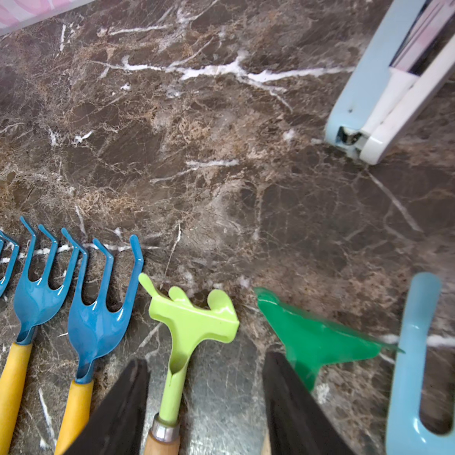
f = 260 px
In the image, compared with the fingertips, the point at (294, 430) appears lower.
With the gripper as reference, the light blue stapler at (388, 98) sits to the right.
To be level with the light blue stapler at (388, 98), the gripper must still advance 4 in.
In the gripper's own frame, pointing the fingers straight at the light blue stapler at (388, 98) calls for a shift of 4 in right and 3 in up.
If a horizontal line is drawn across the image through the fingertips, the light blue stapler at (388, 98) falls above it.
